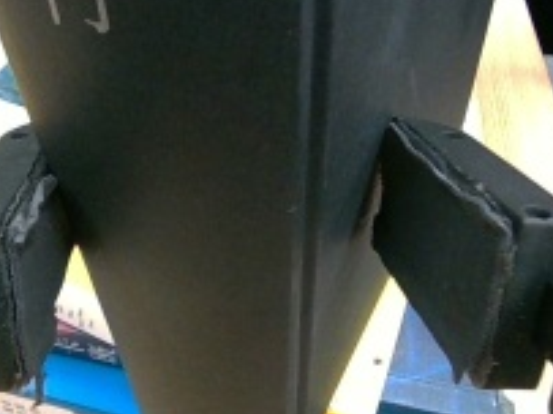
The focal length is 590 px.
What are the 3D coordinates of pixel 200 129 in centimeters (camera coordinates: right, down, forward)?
(-0.8, -0.8, 6.2)

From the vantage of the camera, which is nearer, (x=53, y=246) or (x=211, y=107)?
(x=211, y=107)

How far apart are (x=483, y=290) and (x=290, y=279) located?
24mm

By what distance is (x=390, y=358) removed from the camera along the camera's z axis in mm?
169

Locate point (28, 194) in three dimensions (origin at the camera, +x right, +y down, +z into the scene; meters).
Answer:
(-0.035, -0.002, 0.080)

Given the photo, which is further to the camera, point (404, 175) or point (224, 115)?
point (404, 175)

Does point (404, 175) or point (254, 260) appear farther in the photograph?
point (404, 175)

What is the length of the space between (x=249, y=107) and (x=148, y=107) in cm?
1.1

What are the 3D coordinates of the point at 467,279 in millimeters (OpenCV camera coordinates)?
(24, 9, 82)

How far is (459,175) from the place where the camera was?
0.085 m

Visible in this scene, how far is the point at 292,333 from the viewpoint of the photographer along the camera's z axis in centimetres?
8.4

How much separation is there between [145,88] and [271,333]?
40mm

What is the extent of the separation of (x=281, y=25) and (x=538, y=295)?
0.159ft

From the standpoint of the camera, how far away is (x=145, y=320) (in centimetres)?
9.0

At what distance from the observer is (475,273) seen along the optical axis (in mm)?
80

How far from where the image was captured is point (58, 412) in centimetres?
16.9

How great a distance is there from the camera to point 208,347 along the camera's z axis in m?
0.088

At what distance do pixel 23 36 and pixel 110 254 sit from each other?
0.035 metres

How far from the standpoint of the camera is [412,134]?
0.313 feet

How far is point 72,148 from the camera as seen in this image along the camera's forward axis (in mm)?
73

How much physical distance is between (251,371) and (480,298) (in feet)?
0.111
